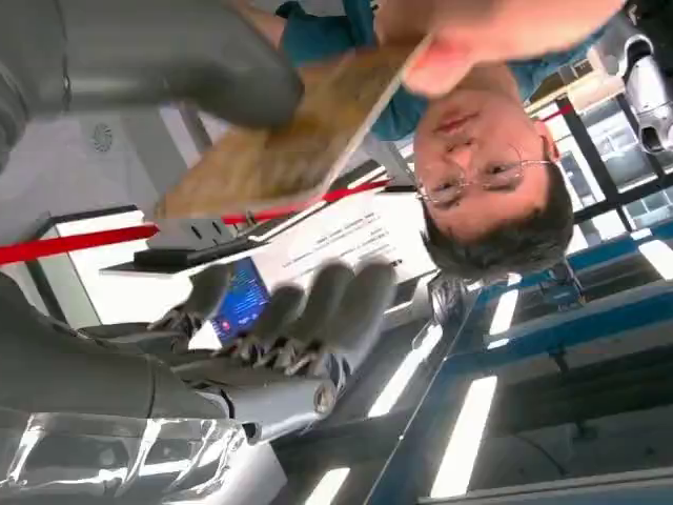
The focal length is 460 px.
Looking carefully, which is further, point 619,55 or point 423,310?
point 423,310

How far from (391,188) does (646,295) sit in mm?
2288

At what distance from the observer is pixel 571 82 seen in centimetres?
460.2

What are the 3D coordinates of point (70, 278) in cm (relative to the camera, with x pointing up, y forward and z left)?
(-19.2, 319.5, 197.1)

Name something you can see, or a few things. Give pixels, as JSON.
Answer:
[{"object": "card", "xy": [292, 142]}]

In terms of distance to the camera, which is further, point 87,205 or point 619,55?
point 87,205

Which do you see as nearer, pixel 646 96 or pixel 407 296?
pixel 646 96

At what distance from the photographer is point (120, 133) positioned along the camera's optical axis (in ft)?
4.530

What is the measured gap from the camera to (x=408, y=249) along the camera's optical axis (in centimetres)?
823.4

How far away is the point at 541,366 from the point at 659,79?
3406 mm

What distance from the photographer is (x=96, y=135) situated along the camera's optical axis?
142.6cm

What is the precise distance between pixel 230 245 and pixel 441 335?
4.301 m

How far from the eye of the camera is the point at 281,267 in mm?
9066

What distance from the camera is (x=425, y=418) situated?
11.763 ft

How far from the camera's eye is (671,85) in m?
1.527

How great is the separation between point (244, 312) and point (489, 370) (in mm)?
5872

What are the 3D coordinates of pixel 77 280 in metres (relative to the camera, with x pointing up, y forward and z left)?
(-0.204, 3.158, 1.899)

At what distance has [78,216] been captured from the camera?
3319 millimetres
